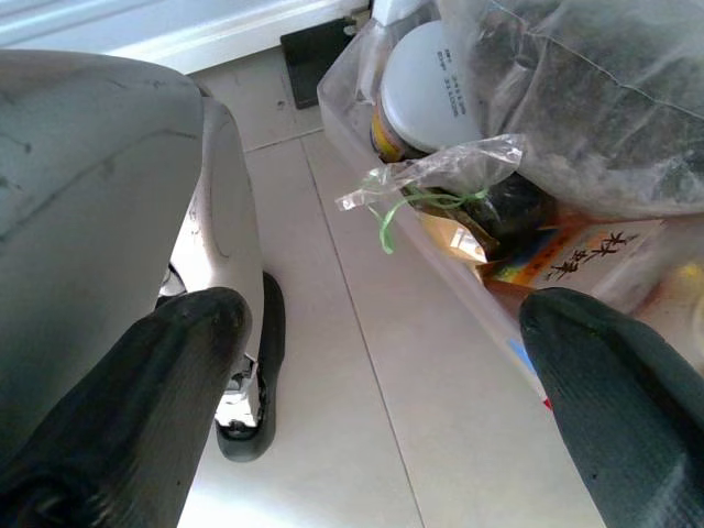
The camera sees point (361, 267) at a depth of 57 centimeters.
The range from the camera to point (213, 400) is 9 centimeters.
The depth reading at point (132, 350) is 7 centimeters.
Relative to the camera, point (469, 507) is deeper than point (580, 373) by 45 centimeters.
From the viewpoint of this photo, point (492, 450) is 54 centimeters away.
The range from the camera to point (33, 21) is 54 centimeters.
